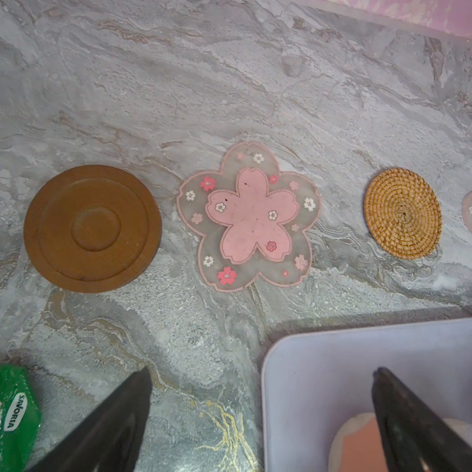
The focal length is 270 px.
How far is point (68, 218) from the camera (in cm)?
23.5
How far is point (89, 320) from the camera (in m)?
0.231
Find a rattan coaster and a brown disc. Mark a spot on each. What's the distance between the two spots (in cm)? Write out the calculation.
Rattan coaster: pixel (402, 207), depth ≈ 32.5 cm
Brown disc: pixel (93, 225), depth ≈ 23.9 cm
Difference in the image plane ≈ 32.6 cm
Depth difference = 32.5 - 23.9 = 8.6 cm
Straight-line distance = sqrt(difference in the image plane^2 + depth difference^2) = sqrt(32.6^2 + 8.6^2) = 33.7 cm
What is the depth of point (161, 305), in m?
0.247
